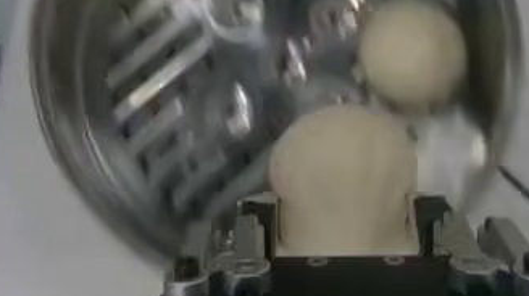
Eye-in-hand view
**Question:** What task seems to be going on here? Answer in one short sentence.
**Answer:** The gripper seems to be moving buns into or out of a metal steamer.

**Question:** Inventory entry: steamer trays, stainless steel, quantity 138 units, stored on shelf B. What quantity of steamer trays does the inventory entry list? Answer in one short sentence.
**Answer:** The entry lists 138 units.

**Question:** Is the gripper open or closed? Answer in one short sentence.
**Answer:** The gripper is partly open, with its jaws closed around a pale bun.

**Question:** Wider than 40 millimeters? I mean the resting baozi at (x=410, y=53).
**Answer:** Yes.

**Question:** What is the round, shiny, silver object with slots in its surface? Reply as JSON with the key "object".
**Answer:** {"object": "metal steamer tray"}

